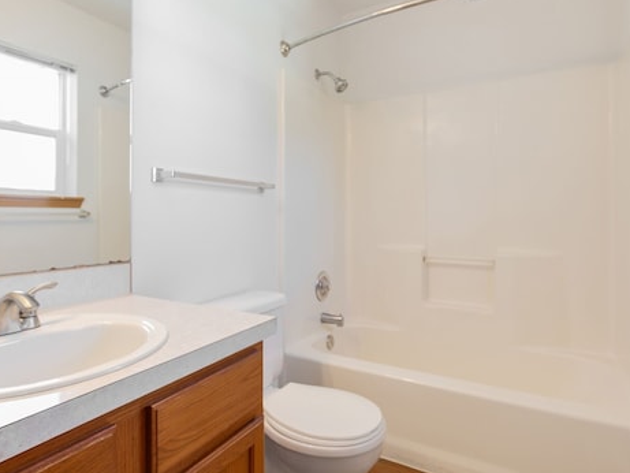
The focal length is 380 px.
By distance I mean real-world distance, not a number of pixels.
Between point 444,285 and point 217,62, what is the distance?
183 centimetres

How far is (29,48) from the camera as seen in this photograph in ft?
3.14

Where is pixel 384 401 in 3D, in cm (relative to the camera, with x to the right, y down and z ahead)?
(31, 74, 181)

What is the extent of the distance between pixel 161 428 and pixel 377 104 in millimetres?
2402

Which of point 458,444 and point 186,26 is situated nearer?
point 186,26

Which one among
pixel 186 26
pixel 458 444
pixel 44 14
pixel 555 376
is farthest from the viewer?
pixel 555 376

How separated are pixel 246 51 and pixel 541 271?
1945 millimetres

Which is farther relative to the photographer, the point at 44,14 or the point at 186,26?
the point at 186,26

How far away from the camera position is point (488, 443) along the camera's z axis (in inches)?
64.1

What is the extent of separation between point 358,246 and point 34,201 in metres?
2.02

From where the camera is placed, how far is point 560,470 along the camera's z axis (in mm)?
1536

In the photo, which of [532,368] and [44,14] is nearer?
[44,14]

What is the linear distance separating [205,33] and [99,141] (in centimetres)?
68

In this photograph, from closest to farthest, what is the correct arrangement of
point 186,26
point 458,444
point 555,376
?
point 186,26 < point 458,444 < point 555,376

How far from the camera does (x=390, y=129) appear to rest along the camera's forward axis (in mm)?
2572

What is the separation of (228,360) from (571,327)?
2044mm

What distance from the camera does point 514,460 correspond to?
5.24 ft

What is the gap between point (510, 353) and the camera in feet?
7.41

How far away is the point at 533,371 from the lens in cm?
220

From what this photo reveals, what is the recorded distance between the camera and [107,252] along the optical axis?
3.84ft

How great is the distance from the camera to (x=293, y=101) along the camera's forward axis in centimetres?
209

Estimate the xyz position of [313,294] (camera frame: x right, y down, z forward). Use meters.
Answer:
(-0.02, 0.34, 2.32)

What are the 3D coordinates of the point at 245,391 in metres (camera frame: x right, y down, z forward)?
(-0.16, 0.35, 0.87)
